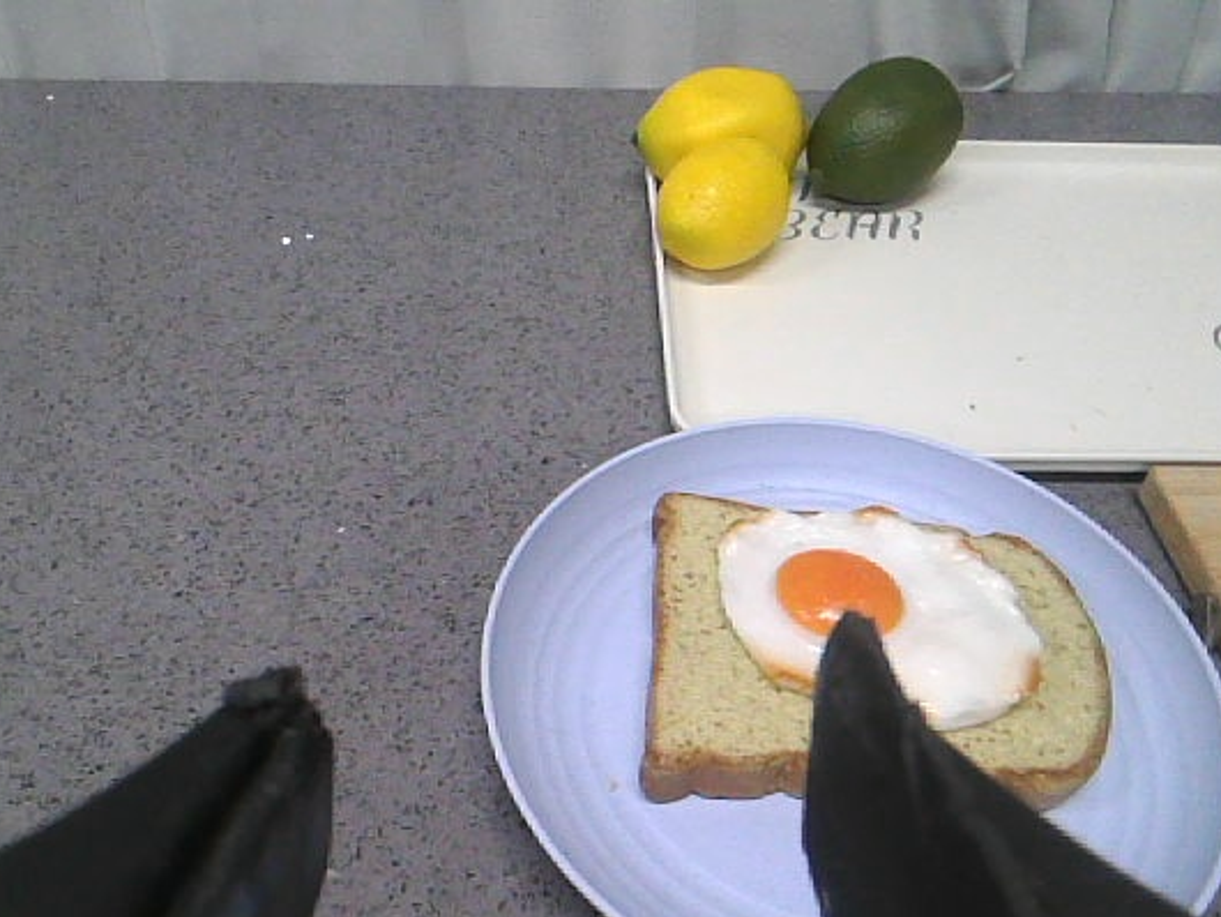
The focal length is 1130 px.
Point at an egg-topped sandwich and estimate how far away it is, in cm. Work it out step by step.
Location: (991, 643)
Opposite edges: (656, 646), (1107, 667)
Size in pixels = √((1107 − 656)² + (667 − 646)²) = 451 px
Physical size ≈ 14.1 cm
Distance = focal length × physical size ÷ size in pixels = 1130 × 14.1 ÷ 451 = 35.3 cm
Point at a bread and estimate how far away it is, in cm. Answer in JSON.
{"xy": [724, 731], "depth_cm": 33.6}
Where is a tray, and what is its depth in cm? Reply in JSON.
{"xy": [1074, 305], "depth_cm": 53.7}
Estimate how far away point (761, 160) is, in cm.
53.1
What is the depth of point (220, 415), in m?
0.47
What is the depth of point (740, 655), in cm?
35.5
